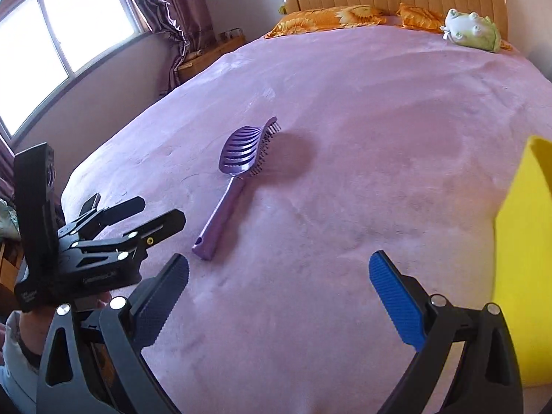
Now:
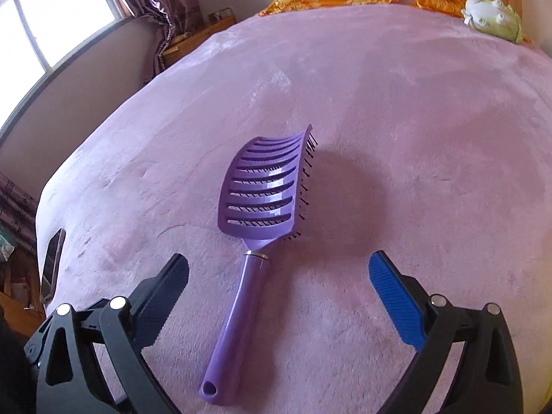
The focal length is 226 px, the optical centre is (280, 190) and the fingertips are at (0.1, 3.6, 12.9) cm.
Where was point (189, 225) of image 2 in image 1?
[201, 173]
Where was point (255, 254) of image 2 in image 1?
[236, 177]
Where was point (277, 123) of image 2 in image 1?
[261, 120]
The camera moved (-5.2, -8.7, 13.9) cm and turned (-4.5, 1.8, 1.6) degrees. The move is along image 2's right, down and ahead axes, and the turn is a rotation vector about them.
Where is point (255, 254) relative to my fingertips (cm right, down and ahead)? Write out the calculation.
In image 1: (236, 177)
Lens distortion: small
With the camera's turn undone = (236, 177) rotated by (4.5, -1.8, -1.6) degrees = (228, 160)
Disparity in y = 160 - 254 = -94 px
Pixels from centre = 160 - 190 = -30 px
Depth = (focal length × move down - pixels from centre × move ahead) / disparity = (226 × (-8.7) - (-30) × 13.9) / (-94) = (-1966.2 - (-417)) / (-94) = -1549.2 / (-94) = 16.5 cm
Right of the camera = (x - centre x) × depth / focal length = (255 - 280) × 16.5 / 226 = -1.8 cm
Down from the camera = (y - centre y) × depth / focal length = (254 - 190) × 16.5 / 226 = 4.7 cm
From the fingertips = (right, down, depth) - fingertips = (-1.8, 4.7, 16.5) - (0.1, 3.6, 12.9) = (-1.9, 1.1, 3.6) cm
Between the fingers? no
